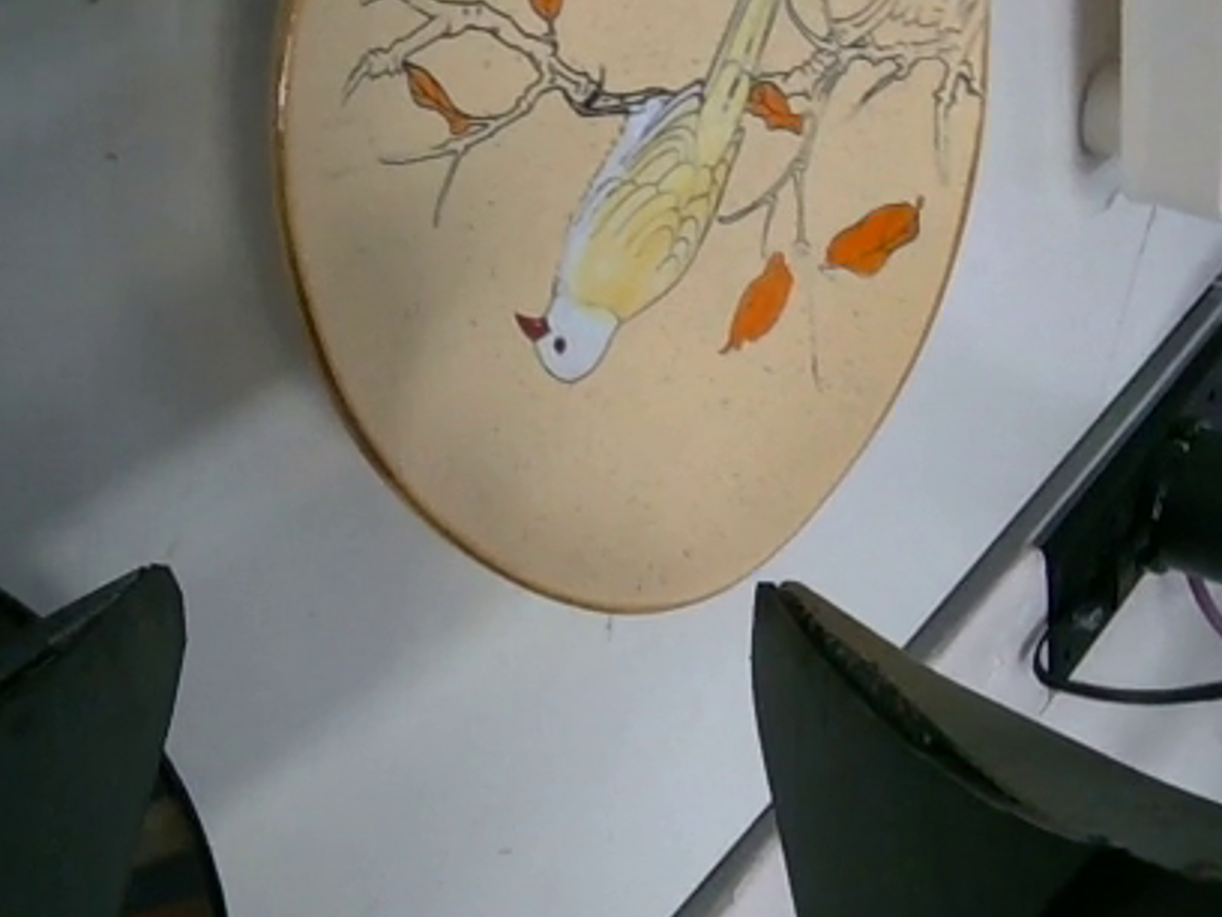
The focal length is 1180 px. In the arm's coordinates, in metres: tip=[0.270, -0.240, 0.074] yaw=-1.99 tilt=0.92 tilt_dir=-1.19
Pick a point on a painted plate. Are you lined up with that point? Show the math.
Painted plate: at (636, 73)
Where the gripper would land if lowered straight down: (207, 482)
Error right in the image: about 0.091 m
Error up in the image: about 0.069 m
Image right, in the arm's axes = (cos(yaw), sin(yaw)) = (cos(-1.99), sin(-1.99)) = (-0.407, -0.913)
Image up, in the arm's axes = (-sin(yaw), cos(yaw)) = (0.913, -0.407)
Move = error right * image right + error up * image up = 0.091 * (-0.407, -0.913) + 0.069 * (0.913, -0.407) = (0.026, -0.111) m
Goal = tip + move = (0.270, -0.240) + (0.026, -0.111) = (0.296, -0.351) m
Distance to move = sqrt(0.026^2 + (-0.111)^2) = 0.114 m
Lined up (within 0.02 m)? 0.114 >= 0.02, so no
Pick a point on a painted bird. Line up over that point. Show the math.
Painted bird: at (648, 208)
Where the gripper would land if lowered straight down: (207, 482)
Error right in the image: about 0.098 m
Error up in the image: about 0.043 m
Image right, in the arm's axes = (cos(yaw), sin(yaw)) = (cos(-1.99), sin(-1.99)) = (-0.407, -0.913)
Image up, in the arm's axes = (-sin(yaw), cos(yaw)) = (0.913, -0.407)
Move = error right * image right + error up * image up = 0.098 * (-0.407, -0.913) + 0.043 * (0.913, -0.407) = (-0.001, -0.107) m
Goal = tip + move = (0.270, -0.240) + (-0.001, -0.107) = (0.269, -0.347) m
Distance to move = sqrt((-0.001)^2 + (-0.107)^2) = 0.107 m
Lined up already (within 0.02 m)? 0.107 >= 0.02, so no
